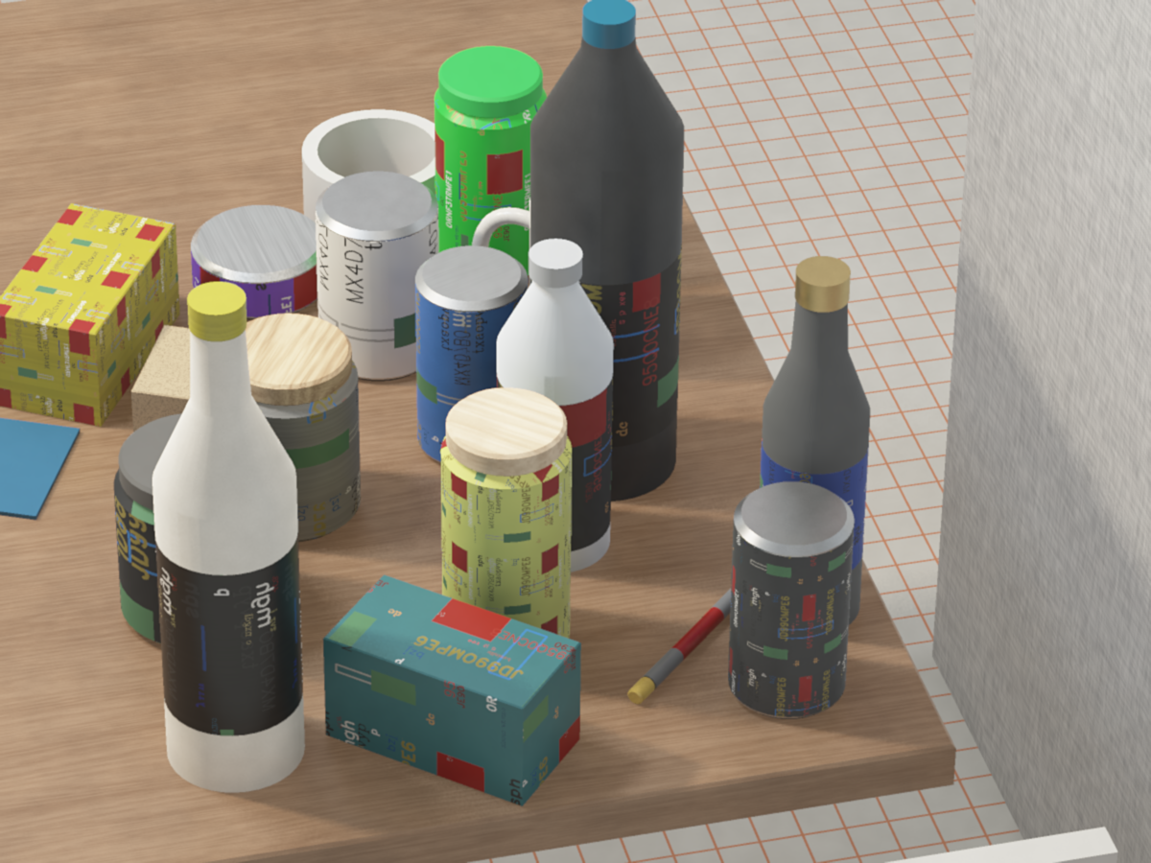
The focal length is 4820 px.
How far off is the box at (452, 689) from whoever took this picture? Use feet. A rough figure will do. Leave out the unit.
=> 9
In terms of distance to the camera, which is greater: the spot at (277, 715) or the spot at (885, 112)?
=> spot at (885, 112)
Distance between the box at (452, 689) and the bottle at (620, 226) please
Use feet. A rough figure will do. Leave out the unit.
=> 1
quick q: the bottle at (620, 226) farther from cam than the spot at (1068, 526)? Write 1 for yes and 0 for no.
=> 0
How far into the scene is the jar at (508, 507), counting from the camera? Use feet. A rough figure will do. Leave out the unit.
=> 9
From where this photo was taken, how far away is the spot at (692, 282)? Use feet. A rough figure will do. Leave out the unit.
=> 10
